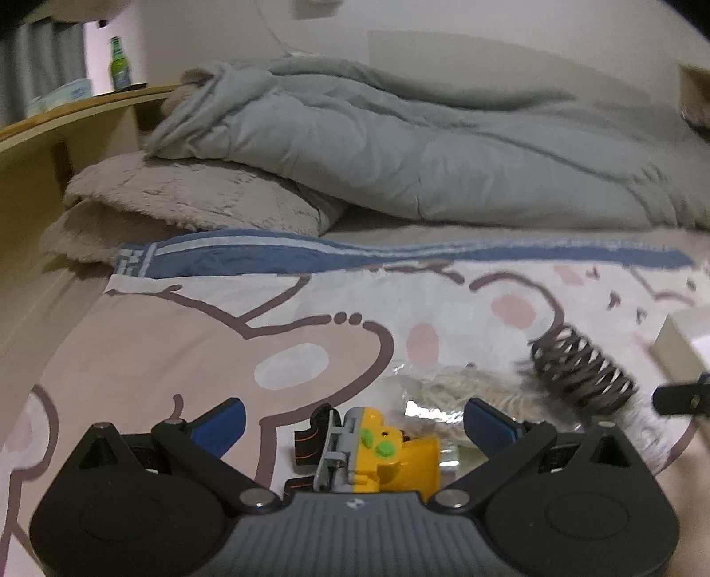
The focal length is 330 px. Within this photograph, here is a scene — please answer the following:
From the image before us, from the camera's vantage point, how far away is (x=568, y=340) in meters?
0.23

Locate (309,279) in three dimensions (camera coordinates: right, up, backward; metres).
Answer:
(-0.050, 0.049, -0.361)

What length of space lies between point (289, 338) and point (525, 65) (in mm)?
1104

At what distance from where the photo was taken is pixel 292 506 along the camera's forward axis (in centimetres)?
5.8

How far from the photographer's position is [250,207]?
0.39 metres

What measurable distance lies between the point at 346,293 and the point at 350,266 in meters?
0.05

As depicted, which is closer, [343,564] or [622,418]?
[343,564]

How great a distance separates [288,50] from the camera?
716 mm

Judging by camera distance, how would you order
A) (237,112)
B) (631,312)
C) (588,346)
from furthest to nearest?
(237,112) → (631,312) → (588,346)

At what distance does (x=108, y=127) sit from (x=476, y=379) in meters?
0.89

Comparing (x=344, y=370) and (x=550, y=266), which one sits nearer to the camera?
(x=344, y=370)

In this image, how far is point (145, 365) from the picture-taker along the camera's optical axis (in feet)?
0.86

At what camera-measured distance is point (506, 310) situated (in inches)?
11.87

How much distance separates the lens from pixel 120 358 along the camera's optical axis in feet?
0.86

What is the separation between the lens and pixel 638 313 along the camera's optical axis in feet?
0.93

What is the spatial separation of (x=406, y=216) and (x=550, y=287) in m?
0.26

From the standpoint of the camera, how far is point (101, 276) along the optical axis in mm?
412

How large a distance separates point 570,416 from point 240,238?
38.4 cm

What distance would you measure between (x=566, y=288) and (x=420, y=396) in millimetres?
231

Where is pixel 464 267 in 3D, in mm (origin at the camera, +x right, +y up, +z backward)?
(120, 62, -348)

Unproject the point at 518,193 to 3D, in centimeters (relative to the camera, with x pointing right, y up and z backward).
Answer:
(26.3, 21.1, -46.1)

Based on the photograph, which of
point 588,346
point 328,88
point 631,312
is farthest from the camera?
point 328,88

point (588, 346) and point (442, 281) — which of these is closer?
point (588, 346)
